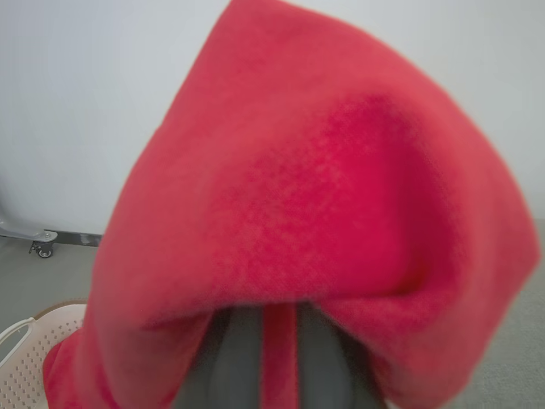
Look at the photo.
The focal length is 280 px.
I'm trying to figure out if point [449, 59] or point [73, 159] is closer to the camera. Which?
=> point [449, 59]
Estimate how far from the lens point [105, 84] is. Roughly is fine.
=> roughly 634 millimetres
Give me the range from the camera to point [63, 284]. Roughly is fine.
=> roughly 736 millimetres
